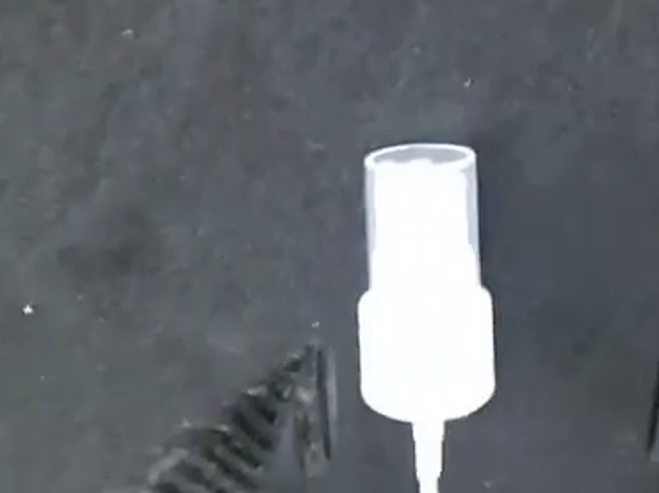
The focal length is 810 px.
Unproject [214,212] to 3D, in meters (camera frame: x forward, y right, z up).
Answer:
(0.141, -0.020, 0.006)

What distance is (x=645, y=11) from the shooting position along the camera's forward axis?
0.128 m

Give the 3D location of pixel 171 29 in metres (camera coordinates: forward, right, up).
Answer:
(0.130, -0.024, 0.034)

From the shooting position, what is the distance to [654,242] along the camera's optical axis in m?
0.143

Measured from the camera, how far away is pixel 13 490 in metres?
0.161

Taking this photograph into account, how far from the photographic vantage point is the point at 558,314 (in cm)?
14.8

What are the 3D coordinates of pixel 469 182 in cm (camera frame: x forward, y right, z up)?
(13.2, 2.3, 1.1)

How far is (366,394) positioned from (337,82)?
54mm

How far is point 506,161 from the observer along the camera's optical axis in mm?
137

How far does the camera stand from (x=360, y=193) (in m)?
0.139

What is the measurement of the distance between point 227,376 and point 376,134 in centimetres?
5.3

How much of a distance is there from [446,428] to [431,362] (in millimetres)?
29

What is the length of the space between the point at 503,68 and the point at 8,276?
0.091 m

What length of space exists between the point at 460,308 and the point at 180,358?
0.053 m

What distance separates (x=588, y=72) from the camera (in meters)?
0.132

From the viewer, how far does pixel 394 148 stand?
13.6 cm

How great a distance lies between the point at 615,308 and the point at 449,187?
4.4 cm

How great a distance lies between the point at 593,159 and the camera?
0.137 meters
